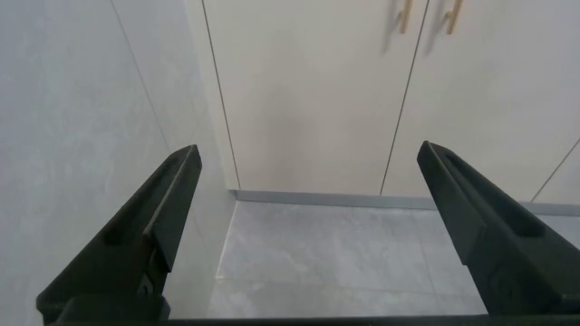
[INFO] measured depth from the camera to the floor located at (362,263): 75 cm.
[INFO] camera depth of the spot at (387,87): 57 cm.
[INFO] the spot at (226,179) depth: 77 cm.
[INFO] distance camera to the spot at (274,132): 66 cm.
